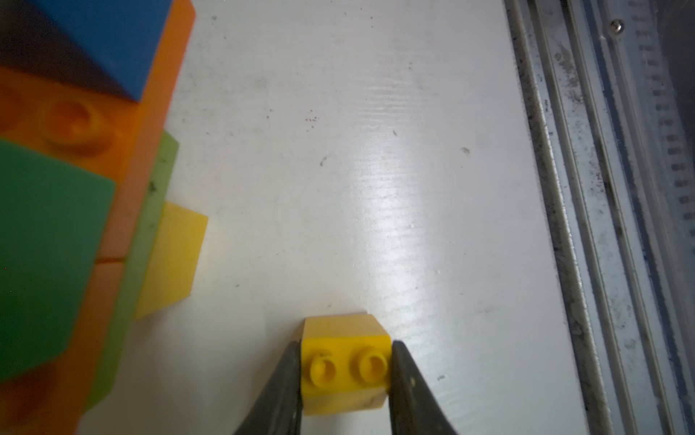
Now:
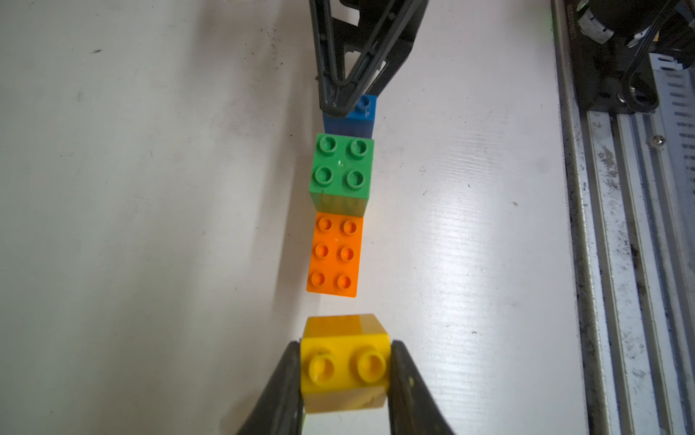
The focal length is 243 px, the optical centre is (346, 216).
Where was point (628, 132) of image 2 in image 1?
[581, 18]
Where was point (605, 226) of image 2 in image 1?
[575, 159]
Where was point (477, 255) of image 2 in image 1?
[425, 249]
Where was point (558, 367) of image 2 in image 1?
[550, 375]
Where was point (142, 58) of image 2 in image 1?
out of view
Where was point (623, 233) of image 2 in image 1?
[594, 164]
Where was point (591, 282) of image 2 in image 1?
[571, 242]
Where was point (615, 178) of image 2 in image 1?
[576, 88]
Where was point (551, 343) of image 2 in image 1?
[538, 345]
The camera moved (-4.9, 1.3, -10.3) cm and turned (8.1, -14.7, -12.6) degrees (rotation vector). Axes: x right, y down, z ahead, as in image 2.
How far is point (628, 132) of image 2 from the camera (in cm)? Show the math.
In image 1: (581, 18)
Lens distortion: small, but non-square pixels can throw off triangulation
Depth ≈ 23.7 cm
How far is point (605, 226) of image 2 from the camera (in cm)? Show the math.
In image 1: (575, 159)
Lens distortion: small
Corrected for the turn = (575, 159) rotated by (-8.1, 14.7, 12.6) degrees = (737, 258)
Disparity in x = 737 - 605 = 132 px
Pixels from centre = 737 - 346 = 391 px
Depth = (focal length × move right - pixels from centre × move ahead) / disparity = (243 × (-4.9) - 391 × (-10.3)) / 132 = (-1190.7 - (-4027.3)) / 132 = 2836.6 / 132 = 21.5 cm
